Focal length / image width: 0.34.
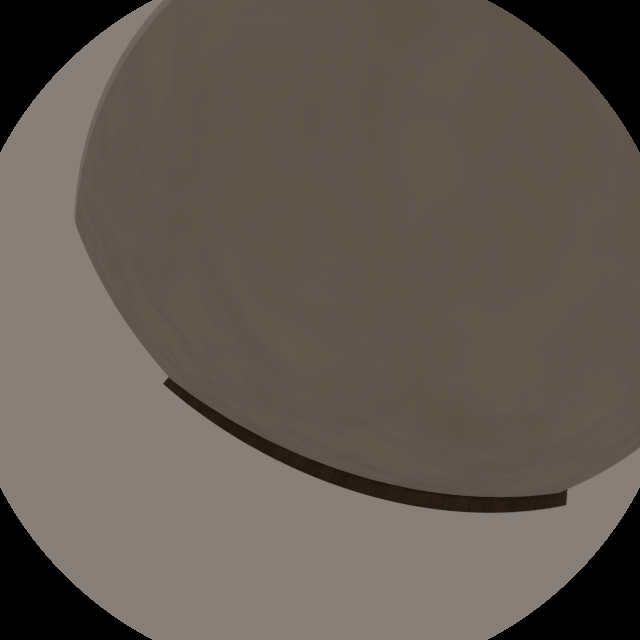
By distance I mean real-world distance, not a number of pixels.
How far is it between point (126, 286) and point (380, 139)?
160.2cm

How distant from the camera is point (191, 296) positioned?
641mm

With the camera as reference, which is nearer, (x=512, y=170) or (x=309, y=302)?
(x=512, y=170)

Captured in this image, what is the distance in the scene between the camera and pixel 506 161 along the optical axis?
13.8 cm

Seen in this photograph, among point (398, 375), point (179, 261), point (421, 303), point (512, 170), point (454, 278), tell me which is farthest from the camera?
point (179, 261)

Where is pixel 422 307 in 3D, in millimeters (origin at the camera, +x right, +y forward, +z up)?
(166, 327, 20)

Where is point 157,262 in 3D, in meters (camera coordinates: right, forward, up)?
(-0.588, 0.616, 0.208)

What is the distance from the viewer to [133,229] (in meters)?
0.564

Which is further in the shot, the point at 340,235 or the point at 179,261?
the point at 179,261

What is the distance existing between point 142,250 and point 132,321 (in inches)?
63.73

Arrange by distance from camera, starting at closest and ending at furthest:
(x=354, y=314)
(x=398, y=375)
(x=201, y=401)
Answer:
(x=354, y=314)
(x=398, y=375)
(x=201, y=401)

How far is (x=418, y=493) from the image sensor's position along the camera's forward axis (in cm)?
120.9

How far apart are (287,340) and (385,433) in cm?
49.7

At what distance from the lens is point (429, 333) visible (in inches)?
13.84

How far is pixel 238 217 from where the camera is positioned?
361 millimetres

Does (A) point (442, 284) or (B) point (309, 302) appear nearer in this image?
(A) point (442, 284)

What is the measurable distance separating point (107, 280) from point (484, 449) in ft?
9.402

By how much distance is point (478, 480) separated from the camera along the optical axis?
743 mm

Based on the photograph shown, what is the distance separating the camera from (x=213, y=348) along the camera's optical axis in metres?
0.839

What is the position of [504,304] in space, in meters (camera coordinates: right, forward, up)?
(0.284, 0.251, 0.024)

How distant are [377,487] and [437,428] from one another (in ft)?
4.257

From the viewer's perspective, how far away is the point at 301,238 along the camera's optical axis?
13.43 inches

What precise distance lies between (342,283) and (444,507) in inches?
74.93
